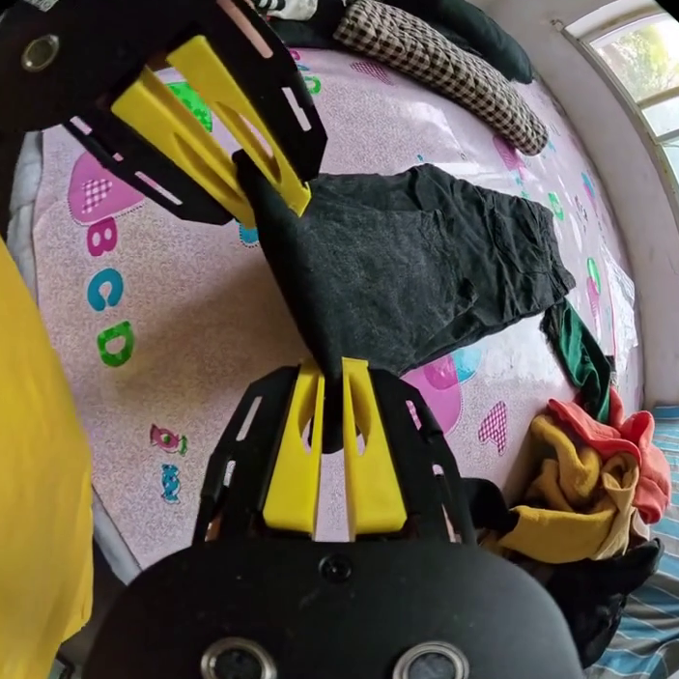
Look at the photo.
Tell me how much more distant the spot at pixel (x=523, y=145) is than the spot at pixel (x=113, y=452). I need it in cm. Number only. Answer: 28.4
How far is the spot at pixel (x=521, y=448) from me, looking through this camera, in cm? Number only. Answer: 44.9
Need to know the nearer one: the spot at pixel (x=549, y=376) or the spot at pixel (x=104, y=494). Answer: spot at pixel (x=104, y=494)
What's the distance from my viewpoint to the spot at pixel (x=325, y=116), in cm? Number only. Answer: 32.7
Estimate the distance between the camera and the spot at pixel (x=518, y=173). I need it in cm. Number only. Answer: 52.5
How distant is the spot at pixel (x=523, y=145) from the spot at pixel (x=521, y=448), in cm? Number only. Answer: 71.9
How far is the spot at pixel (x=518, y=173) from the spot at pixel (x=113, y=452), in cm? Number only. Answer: 93.0
